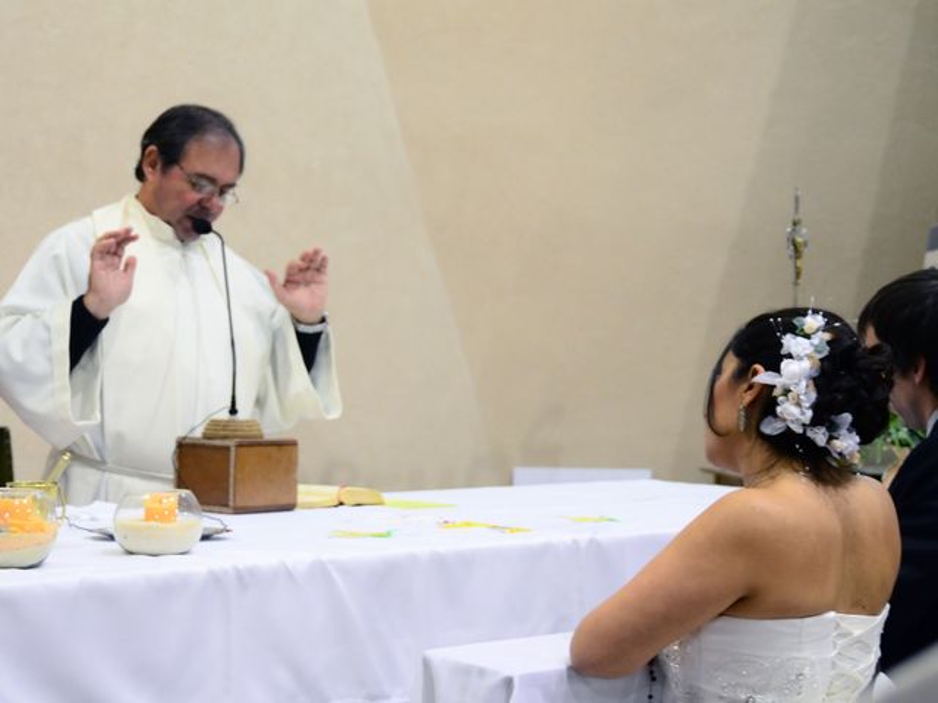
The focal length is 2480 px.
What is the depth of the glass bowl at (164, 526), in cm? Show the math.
Edge pixels: (113, 522), (203, 522)
Actual span ≈ 16.8 cm
Apparent span = 203 - 113 = 90 px
Distance = focal length * actual span / apparent span = 2480 * 16.8 / 90 = 462.9 cm
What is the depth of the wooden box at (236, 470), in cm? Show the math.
Edge pixels: (175, 474), (297, 476)
Actual span ≈ 29.7 cm
Apparent span = sqrt((297 - 175)^2 + (476 - 474)^2) = 122 px
Distance = focal length * actual span / apparent span = 2480 * 29.7 / 122 = 603.7 cm
